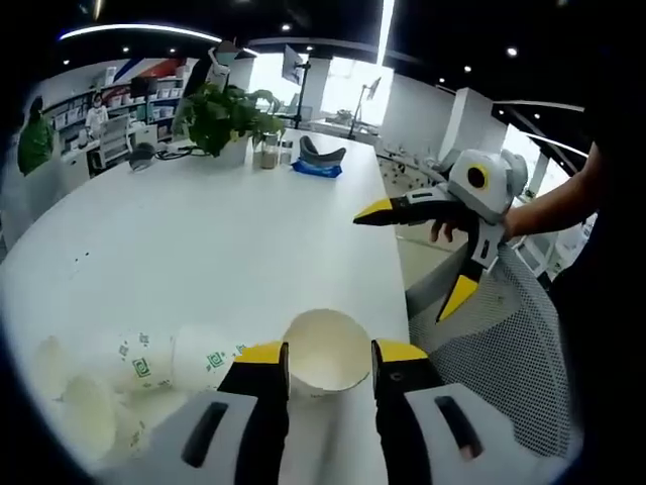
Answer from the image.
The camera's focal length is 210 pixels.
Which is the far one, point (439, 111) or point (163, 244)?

point (439, 111)

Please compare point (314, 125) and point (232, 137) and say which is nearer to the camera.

point (232, 137)

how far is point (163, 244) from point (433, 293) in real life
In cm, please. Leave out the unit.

47.0

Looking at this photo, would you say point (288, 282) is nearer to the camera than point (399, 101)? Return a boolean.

true

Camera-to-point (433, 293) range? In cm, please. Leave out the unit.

29.4

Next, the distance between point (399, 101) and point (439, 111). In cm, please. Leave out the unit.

104.2

